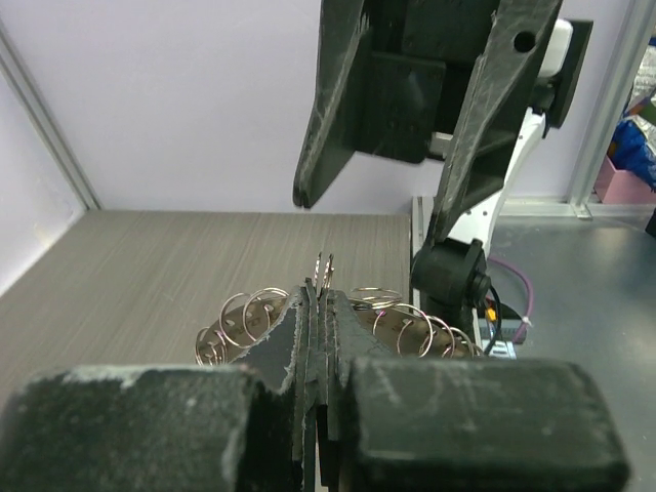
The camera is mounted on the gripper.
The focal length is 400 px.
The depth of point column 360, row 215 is seventy-seven centimetres.
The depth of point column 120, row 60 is sixty-nine centimetres.
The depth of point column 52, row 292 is sixty-nine centimetres.
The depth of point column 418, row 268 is forty-seven centimetres.
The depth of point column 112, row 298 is sixty-six centimetres.
